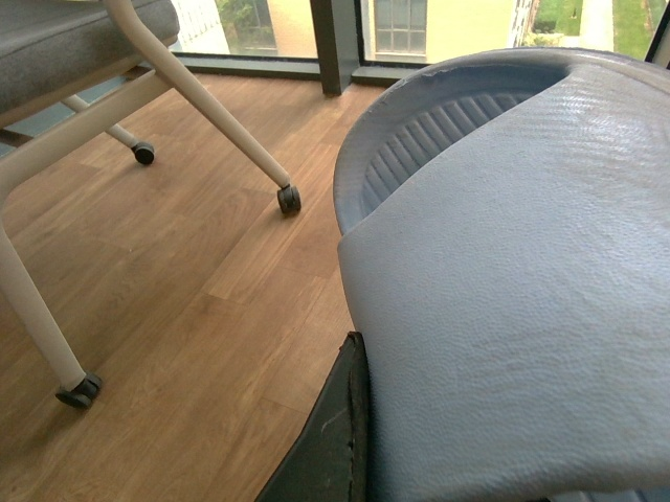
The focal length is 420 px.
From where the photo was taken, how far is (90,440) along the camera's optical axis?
628 millimetres

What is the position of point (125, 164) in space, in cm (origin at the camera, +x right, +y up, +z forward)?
(-59.3, 26.0, 117.6)

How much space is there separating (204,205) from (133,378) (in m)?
0.442

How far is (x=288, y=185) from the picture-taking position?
85.8cm

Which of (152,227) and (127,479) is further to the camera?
(152,227)

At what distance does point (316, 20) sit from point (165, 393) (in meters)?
0.949

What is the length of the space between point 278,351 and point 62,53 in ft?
1.732

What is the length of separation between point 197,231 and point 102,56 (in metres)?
0.401

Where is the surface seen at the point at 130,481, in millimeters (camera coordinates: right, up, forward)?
(-285, -315, 578)

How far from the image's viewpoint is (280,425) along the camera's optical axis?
0.599 metres

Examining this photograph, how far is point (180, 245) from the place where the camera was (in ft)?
2.947

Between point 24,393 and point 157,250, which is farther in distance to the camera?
point 157,250

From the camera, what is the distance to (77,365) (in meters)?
0.644

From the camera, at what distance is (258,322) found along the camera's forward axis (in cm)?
73.0

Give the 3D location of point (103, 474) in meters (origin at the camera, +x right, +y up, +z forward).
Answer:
(-0.331, -0.312, 0.591)

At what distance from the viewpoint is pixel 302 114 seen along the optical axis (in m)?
1.211

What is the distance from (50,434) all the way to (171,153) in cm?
78.4

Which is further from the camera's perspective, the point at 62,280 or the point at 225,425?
the point at 62,280

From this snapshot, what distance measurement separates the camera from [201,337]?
724mm

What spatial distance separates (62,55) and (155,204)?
48.4cm

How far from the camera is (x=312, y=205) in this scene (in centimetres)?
92.5
